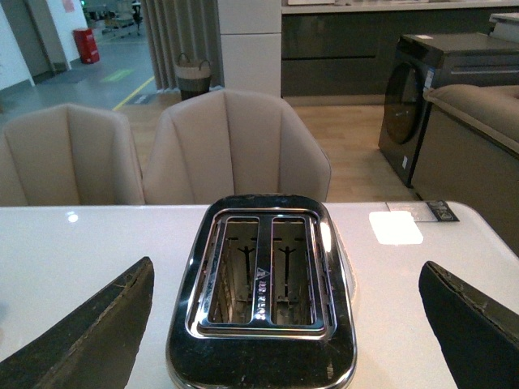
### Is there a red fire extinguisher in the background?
Yes, a red fire extinguisher can be seen in the background at the upper left.

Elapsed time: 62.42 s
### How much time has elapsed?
62.42 s have elapsed.

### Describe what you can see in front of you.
A shiny silver and black toaster with two slots stands on a white table, between the dark fingers of your gripper. Beige upholstered chairs are lined up behind the table. Further back there are cabinets, a dark front-loading machine that looks like a washer, and an open area with a red fire extinguisher.

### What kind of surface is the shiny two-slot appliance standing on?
A white tabletop.

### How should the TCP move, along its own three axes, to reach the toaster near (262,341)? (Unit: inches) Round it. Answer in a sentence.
Travel 0 in left, 6 in down and 3 in forward.

